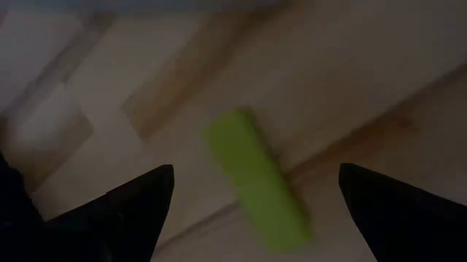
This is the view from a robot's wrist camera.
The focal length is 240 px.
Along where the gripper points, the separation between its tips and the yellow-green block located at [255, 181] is 0.6 inches.
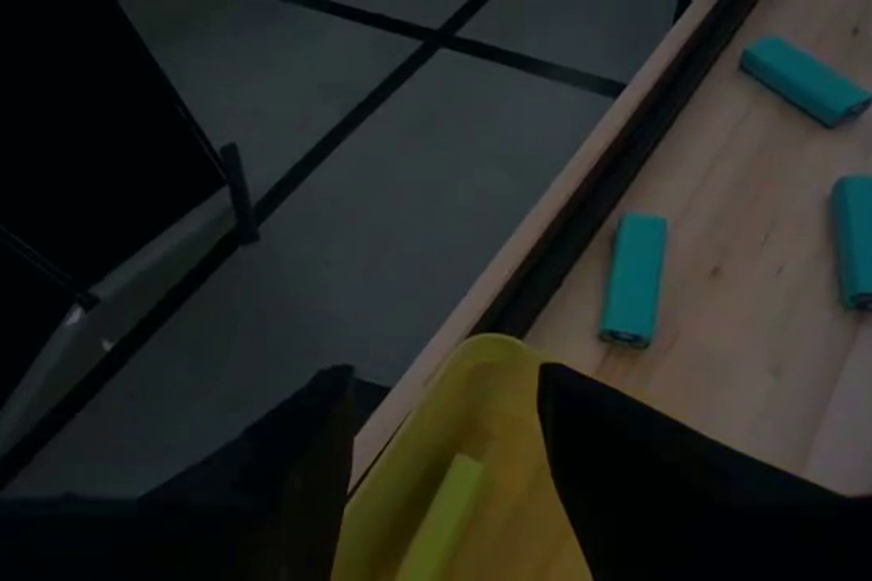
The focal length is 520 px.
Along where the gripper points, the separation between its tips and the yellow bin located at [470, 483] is 3.3 inches.
